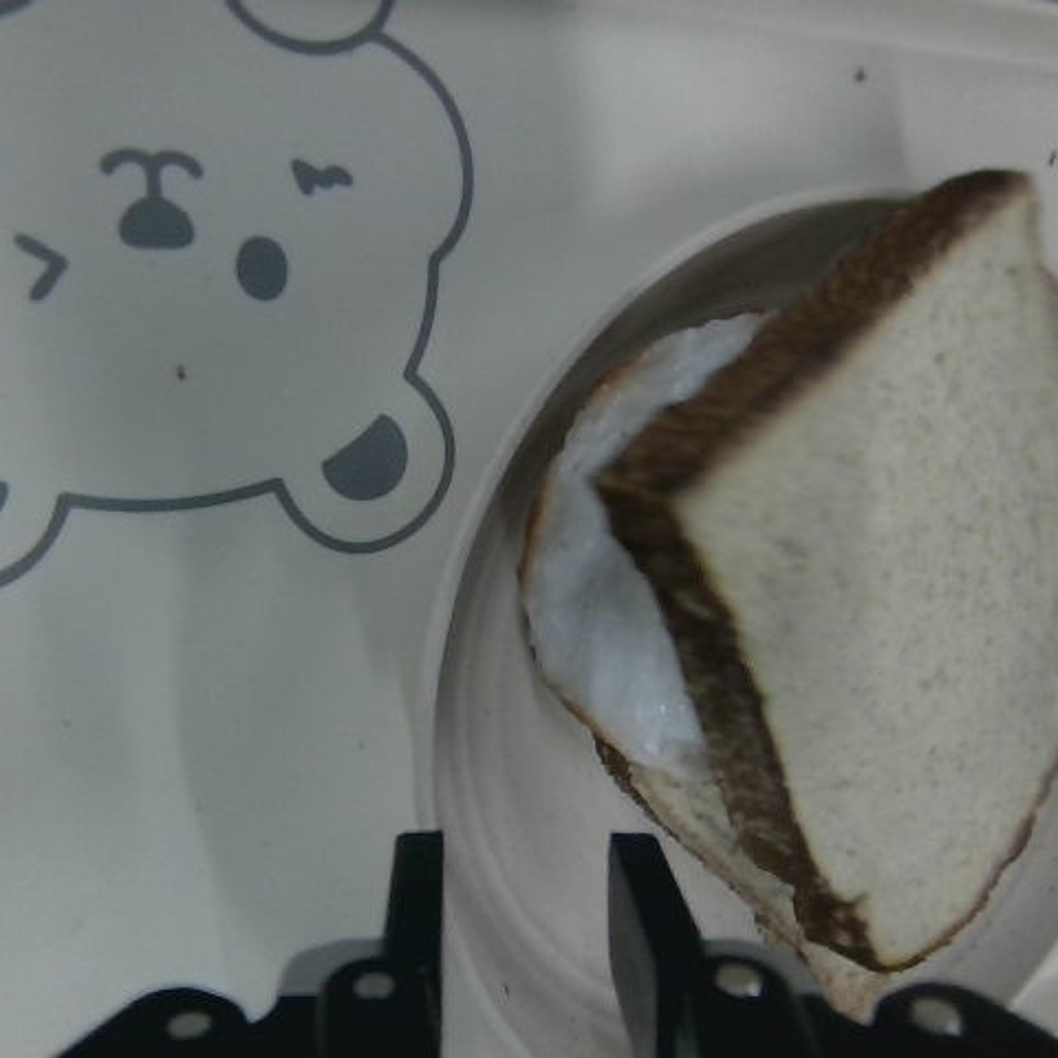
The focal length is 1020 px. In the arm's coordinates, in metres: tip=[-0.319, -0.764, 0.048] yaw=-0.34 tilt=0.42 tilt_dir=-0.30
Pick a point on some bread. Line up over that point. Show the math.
Bread: pixel (849, 523)
Where the gripper would land: (443, 828)
Error right in the picture ≈ 0.045 m
Error up in the picture ≈ 0.058 m
Picture right, in the arm's axes = (cos(yaw), sin(yaw)) = (cos(-0.34), sin(-0.34)) = (0.943, -0.333)
Picture up, in the arm's axes = (-sin(yaw), cos(yaw)) = (0.333, 0.943)
Move = error right × picture right + error up × picture up = 0.045 × (0.943, -0.333) + 0.058 × (0.333, 0.943) = (0.062, 0.040) m
Target = tip + move = (-0.319, -0.764) + (0.062, 0.040) = (-0.257, -0.724) m
Distance to move = √(0.062² + 0.040²) = 0.074 m
Already lined up (within 0.02 m)? 0.074 ≥ 0.02, so no
